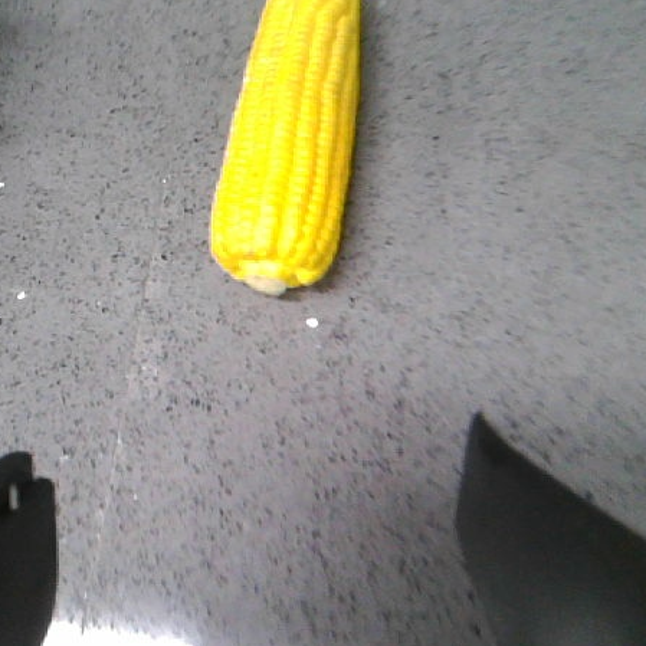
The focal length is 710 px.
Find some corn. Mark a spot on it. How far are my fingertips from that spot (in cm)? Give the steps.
Where the fingertips would meet: pixel (256, 498), depth: about 11.7 cm
Corn: pixel (294, 134), depth: about 27.4 cm
Forward = object depth - fingertip depth = 27.4 - 11.7 = 15.7 cm
Right of the fingertips: about 1.8 cm
Down from the fingertips: about -9.7 cm
Straight-line distance = sqrt(forward^2 + right^2 + down^2) = sqrt(15.7^2 + 1.8^2 + (-9.7)^2) = 18.5 cm
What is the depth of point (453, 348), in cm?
28.1
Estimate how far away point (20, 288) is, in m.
0.313
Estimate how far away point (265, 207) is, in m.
0.263
